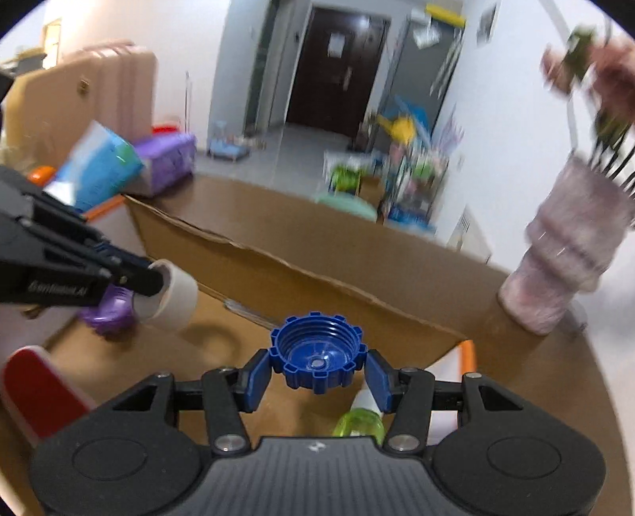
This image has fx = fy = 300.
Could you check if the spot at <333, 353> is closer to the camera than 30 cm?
yep
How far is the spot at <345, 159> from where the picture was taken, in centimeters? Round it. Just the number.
241
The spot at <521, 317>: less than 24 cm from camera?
nope
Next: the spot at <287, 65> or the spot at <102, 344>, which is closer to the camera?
spot at <102, 344>
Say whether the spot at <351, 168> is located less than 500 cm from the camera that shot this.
yep
